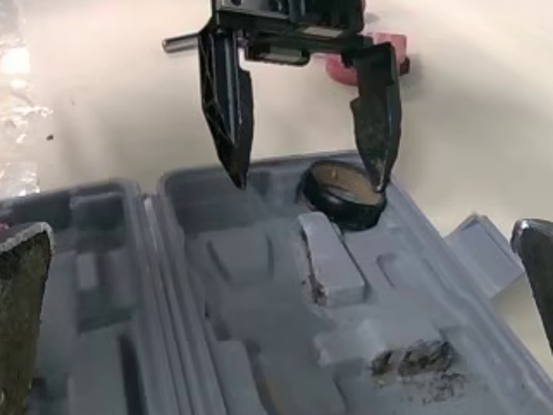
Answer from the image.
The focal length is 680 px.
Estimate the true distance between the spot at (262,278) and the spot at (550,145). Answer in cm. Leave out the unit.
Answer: 21.0
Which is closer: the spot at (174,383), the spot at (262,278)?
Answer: spot at (174,383)
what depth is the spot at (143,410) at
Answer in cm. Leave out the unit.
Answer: 23.8
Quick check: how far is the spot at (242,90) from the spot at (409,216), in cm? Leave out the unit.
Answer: 9.8
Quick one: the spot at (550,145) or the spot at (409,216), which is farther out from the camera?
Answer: spot at (550,145)
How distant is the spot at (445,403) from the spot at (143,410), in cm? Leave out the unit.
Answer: 10.8
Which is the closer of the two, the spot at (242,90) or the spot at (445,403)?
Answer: spot at (445,403)
